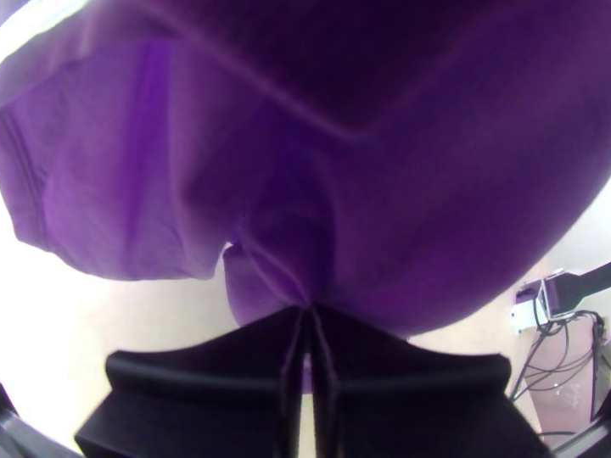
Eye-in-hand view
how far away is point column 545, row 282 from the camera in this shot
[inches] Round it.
Approximately 15 in.
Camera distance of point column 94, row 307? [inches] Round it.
Approximately 8 in.
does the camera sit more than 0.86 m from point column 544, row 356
No.
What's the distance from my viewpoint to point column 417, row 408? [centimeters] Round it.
Approximately 4 cm.
